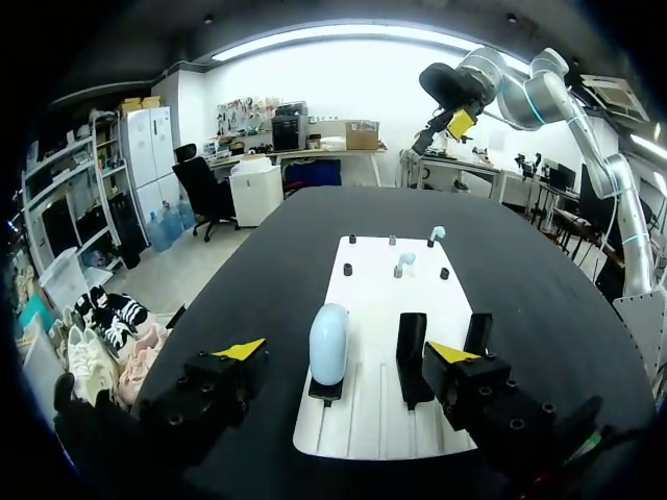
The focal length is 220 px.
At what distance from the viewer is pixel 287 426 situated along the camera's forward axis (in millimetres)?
124

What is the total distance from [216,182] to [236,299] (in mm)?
2199

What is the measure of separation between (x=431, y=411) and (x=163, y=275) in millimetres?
2341

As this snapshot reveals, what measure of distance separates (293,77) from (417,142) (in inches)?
125.56

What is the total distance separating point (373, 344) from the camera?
18.1 cm

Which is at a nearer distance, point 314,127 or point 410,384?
point 410,384

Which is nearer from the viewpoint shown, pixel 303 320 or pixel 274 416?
pixel 274 416

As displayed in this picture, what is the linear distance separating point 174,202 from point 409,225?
336.0 cm

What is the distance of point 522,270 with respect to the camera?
0.28m

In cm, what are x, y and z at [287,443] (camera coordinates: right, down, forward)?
(-4.4, 12.8, 11.2)

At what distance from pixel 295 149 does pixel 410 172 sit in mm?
1419

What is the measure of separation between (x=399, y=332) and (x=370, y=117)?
3.06 metres

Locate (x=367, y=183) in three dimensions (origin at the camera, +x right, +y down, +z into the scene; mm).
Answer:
(260, -1101, 2940)

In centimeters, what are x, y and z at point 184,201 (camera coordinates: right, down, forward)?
(-225.1, -83.8, 232.7)

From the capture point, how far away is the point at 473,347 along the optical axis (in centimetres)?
14.5

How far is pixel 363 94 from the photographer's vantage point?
7.544ft

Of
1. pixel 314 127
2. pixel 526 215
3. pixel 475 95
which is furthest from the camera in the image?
pixel 526 215

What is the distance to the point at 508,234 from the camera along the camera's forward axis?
0.40 m

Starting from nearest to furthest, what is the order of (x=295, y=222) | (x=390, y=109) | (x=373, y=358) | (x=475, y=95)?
(x=373, y=358) → (x=475, y=95) → (x=295, y=222) → (x=390, y=109)

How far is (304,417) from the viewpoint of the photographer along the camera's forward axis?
0.12 metres

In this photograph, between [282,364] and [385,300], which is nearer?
[282,364]

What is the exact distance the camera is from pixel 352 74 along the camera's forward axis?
2150mm

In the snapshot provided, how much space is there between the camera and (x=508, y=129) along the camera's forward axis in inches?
84.05
